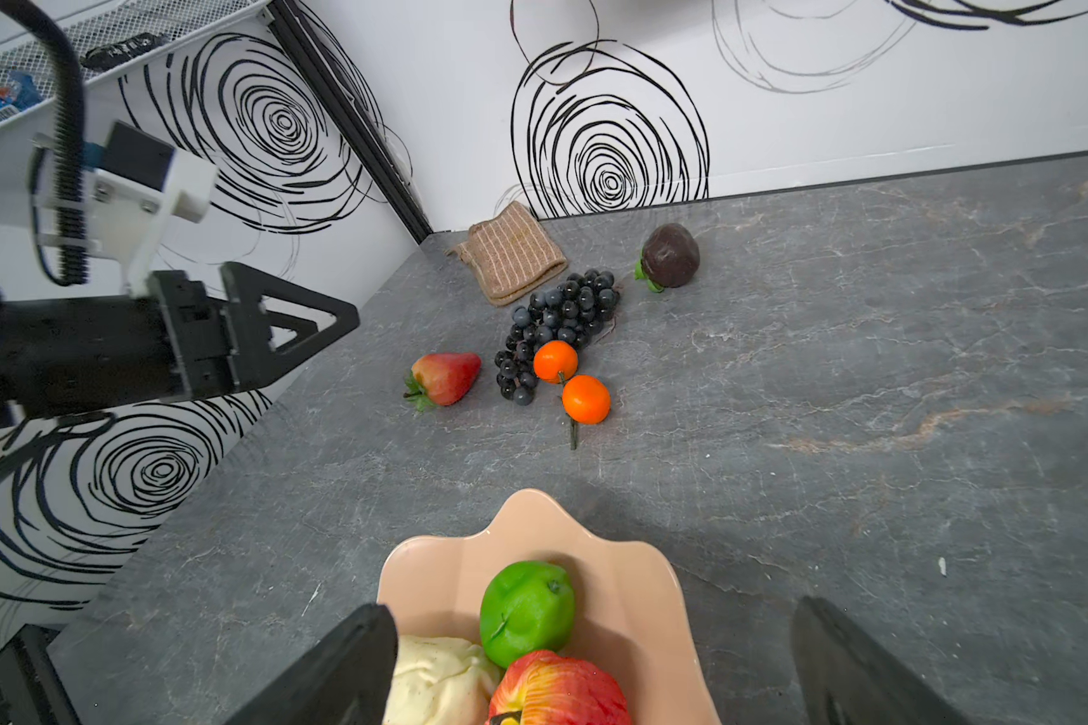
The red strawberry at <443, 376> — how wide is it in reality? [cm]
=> 6.8 centimeters.
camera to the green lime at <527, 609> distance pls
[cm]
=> 22.9 centimeters.
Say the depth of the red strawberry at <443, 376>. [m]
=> 0.442 meters.
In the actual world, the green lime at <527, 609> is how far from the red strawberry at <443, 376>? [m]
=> 0.272 meters.
